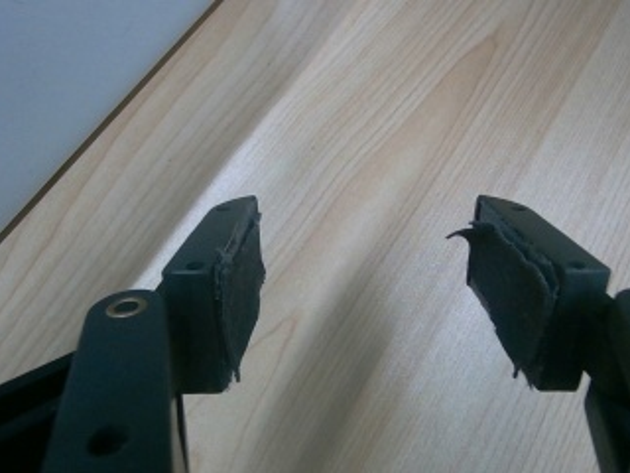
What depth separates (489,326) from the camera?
139mm

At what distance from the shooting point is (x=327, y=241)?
14.7cm

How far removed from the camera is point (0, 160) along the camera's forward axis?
4.92 inches

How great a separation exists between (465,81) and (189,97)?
108 millimetres

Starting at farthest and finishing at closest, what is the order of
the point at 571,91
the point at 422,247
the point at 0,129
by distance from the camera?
1. the point at 571,91
2. the point at 422,247
3. the point at 0,129

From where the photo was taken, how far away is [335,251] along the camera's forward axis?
14.7 centimetres

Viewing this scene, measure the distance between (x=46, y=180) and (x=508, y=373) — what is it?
16.5 cm

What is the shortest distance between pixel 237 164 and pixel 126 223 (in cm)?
4.2

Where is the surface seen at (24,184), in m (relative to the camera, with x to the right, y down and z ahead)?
(-0.091, -0.016, 0.138)

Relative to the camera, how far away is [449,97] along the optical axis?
0.17 metres

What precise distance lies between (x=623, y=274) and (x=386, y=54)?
122 millimetres

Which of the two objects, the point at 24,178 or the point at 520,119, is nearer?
the point at 24,178

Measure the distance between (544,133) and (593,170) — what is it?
0.02 metres

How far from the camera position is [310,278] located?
0.471 ft

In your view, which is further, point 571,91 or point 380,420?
point 571,91

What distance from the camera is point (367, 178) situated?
15.5 centimetres

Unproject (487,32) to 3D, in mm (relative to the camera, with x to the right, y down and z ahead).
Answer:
(73, -87, 177)

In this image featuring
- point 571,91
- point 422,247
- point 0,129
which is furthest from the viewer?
point 571,91

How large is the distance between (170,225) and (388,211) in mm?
76

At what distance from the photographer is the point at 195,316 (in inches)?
2.80

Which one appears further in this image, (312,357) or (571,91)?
(571,91)

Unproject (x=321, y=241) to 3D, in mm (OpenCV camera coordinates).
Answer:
(3, 2, 147)

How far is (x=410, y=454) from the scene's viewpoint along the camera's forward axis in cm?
12.7
